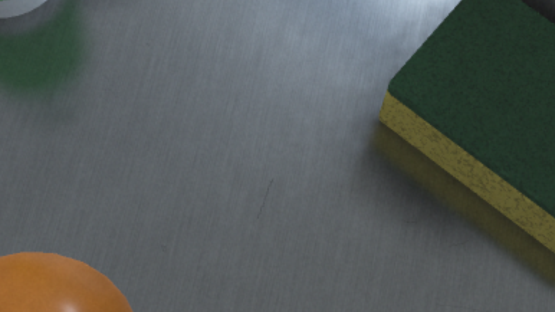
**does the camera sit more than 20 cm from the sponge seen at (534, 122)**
yes

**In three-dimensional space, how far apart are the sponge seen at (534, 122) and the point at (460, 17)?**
around 5.6 cm

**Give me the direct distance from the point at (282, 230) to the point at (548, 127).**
around 11.9 cm

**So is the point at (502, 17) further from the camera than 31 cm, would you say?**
yes

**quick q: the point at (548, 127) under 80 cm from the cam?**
yes

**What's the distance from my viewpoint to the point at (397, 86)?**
around 42.4 cm

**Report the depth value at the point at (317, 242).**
around 43.4 cm

